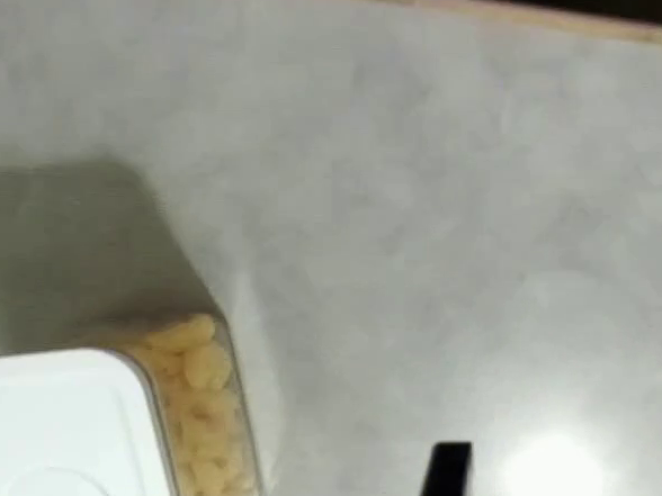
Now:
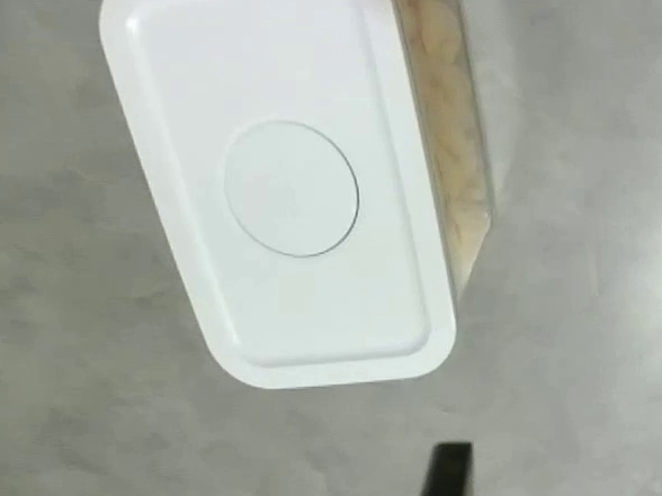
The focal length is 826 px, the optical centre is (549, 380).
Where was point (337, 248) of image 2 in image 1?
out of view
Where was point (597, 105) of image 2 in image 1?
[346, 413]
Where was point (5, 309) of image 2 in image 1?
out of view
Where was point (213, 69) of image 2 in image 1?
[2, 430]
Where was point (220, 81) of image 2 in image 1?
[6, 439]
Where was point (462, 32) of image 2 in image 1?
[234, 361]
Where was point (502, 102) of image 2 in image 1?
[269, 411]
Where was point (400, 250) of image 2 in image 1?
out of view
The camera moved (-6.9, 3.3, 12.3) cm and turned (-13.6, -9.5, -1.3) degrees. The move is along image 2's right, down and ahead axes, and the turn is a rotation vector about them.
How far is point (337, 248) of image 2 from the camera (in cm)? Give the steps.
Same point in image 1: out of view, so can't triangulate
Estimated depth ≈ 31.5 cm
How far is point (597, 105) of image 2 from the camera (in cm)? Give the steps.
Same point in image 1: (346, 413)
Lens distortion: small
Corrected for the turn = (346, 413) rotated by (13.6, 9.5, 1.3) degrees = (486, 213)
Parallax in x = 486 − 597 = -111 px
Pixels from centre = 486 − 549 = -63 px
Depth = (focal length × move right − pixels from centre × move ahead) ÷ parallax = (826 × (-6.9) − (-63) × 12.3) ÷ (-111) = (-5699.4 − (-774.9)) ÷ (-111) = -4924.5 ÷ (-111) = 44.4 cm
